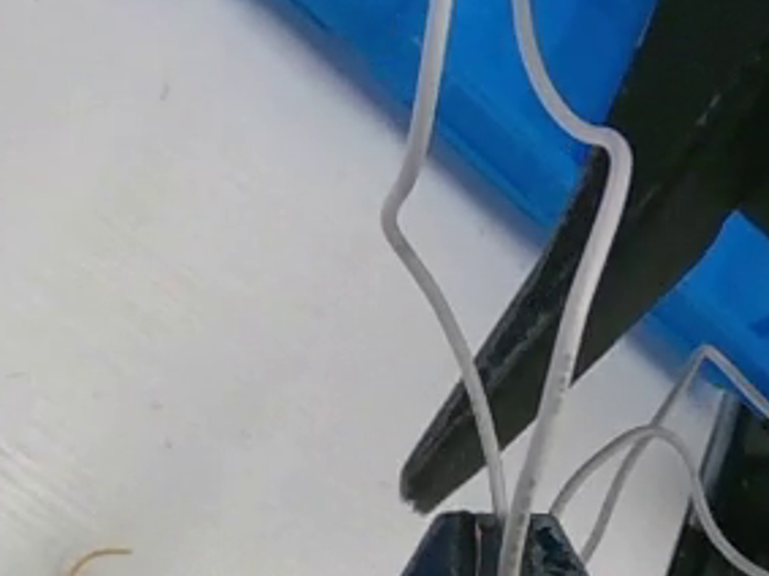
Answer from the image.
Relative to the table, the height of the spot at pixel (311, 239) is 0 in.
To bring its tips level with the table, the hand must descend 13 in.
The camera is 18 in above the table.
